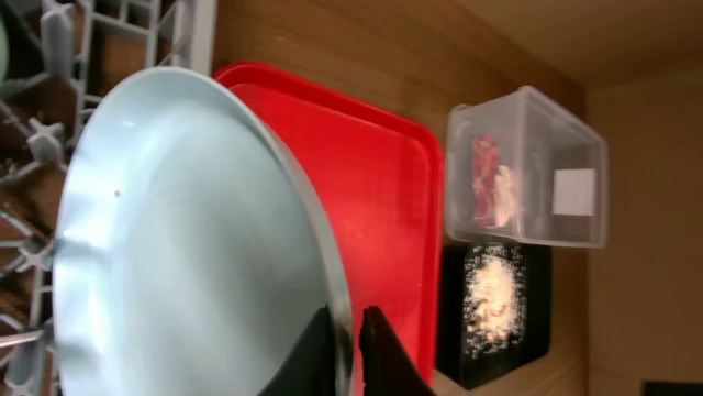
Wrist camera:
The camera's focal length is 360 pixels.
Q: Tell which is farther away: point (352, 194) or point (275, 106). Answer in JSON.
A: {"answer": "point (352, 194)"}
Q: Of point (566, 22) and point (639, 210), which sits deeper in the scene? Answer in JSON.
A: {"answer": "point (639, 210)"}
Q: How far is it from point (566, 22) over to point (639, 210), in centimetres? Answer in JSON.
A: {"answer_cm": 46.4}
